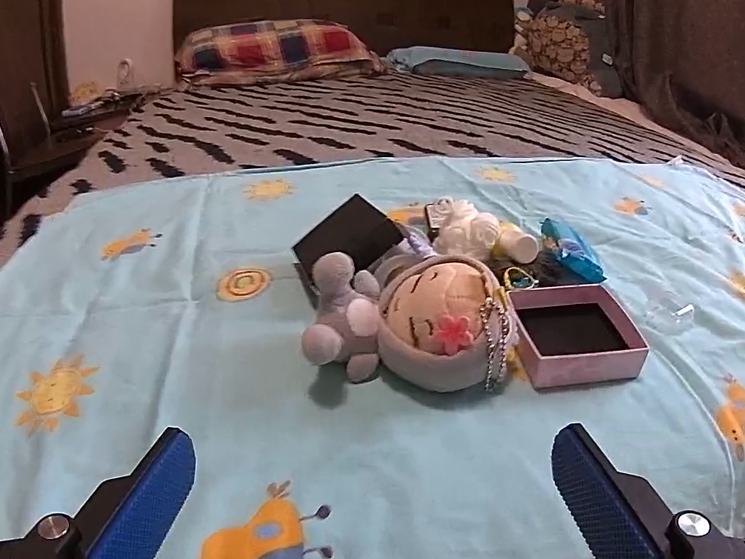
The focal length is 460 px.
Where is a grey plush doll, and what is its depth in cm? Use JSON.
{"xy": [341, 333], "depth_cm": 25.3}
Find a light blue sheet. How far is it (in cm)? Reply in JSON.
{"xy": [460, 557], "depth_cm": 17.4}
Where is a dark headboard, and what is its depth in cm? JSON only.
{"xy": [395, 5], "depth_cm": 164.1}
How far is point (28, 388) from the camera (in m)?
0.238
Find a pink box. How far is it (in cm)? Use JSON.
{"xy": [580, 336], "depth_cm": 28.0}
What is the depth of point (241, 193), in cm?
51.6
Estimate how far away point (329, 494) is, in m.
0.198
